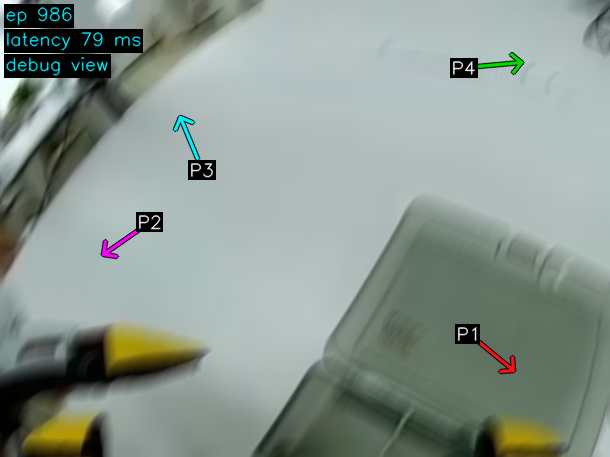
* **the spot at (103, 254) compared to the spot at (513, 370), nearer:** the spot at (513, 370)
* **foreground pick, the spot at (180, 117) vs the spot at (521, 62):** the spot at (521, 62)
